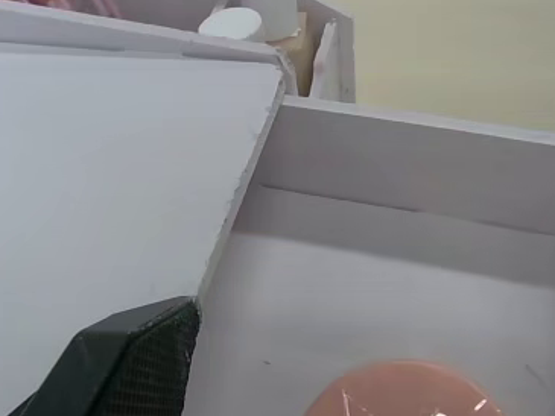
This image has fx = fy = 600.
The estimated depth of the point at (368, 371) from the camera is 14.8 cm.
From the point at (143, 202) to the point at (446, 248) it is 9.5 cm.
The point at (143, 202) lies at roughly 15.9 cm from the camera.
The distance from the camera to the point at (446, 248) comes out to 18.9 cm.
Along the camera's viewing axis, the point at (377, 351) is 16.9 cm out.
